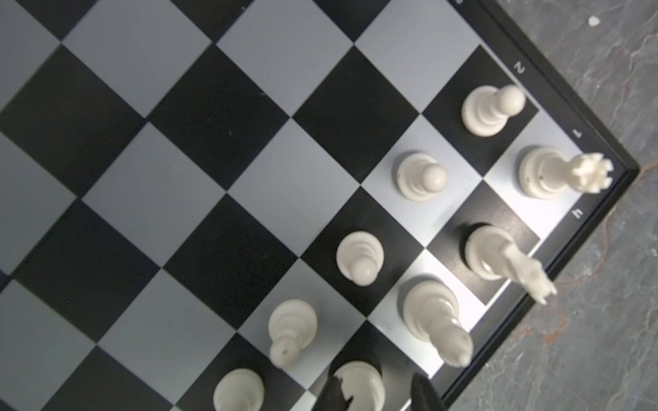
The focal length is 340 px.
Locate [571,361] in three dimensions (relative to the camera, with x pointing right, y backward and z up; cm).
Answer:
(10.8, -13.7, -6.5)

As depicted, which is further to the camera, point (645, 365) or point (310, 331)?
point (645, 365)

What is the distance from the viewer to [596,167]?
87 millimetres

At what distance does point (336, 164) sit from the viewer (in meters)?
0.117

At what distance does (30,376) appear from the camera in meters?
0.127

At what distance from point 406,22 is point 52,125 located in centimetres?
11.7

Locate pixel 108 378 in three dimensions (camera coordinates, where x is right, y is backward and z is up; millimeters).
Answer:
(-71, -126, -54)

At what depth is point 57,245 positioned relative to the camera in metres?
0.123

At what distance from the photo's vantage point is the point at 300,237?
4.70 inches

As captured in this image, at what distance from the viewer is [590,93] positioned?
12.7 cm

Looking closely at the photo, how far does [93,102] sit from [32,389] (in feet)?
0.295

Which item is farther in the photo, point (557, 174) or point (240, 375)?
point (240, 375)

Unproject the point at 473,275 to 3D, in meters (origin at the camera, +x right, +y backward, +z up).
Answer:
(0.053, -0.118, -0.024)

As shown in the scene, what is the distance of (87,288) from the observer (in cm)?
12.4

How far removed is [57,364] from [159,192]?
0.063 m

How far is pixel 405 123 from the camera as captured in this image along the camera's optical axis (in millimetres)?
115

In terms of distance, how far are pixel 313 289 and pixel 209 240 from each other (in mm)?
38

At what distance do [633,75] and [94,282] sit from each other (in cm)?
21.8

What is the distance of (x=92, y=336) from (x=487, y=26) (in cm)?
16.6

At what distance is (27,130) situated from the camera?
0.120 m
